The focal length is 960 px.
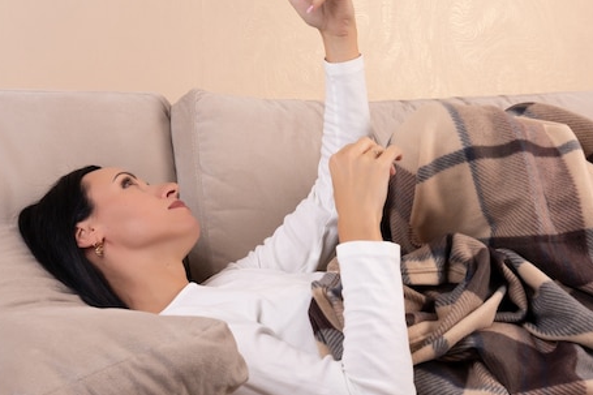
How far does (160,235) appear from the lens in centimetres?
152

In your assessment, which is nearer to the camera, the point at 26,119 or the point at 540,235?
the point at 540,235

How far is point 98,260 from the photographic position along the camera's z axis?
5.11 ft

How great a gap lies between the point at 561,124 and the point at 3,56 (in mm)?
1180

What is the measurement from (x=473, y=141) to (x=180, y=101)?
61cm

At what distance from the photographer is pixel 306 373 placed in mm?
1230

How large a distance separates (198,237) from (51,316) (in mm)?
594

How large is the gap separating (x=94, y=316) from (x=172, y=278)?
0.49 metres

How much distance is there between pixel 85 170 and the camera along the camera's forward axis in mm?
1615

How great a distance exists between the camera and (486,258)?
51.6 inches

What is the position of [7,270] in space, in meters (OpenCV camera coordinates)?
(-0.41, 0.10, 1.38)

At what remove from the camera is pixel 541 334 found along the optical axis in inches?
52.1

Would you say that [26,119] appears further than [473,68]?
No

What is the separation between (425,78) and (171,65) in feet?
2.15

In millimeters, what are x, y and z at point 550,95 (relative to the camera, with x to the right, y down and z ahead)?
(542, -217, 2036)

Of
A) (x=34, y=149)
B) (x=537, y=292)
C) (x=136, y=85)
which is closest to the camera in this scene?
(x=537, y=292)

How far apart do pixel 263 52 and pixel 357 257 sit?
1084 millimetres

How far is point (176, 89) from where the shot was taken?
216 cm

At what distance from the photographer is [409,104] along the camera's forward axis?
1.92m

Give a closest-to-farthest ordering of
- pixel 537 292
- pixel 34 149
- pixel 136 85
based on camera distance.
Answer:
pixel 537 292 → pixel 34 149 → pixel 136 85

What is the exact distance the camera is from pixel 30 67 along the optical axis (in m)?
2.05

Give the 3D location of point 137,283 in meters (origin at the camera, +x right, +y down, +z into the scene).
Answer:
(-0.25, 0.14, 1.53)
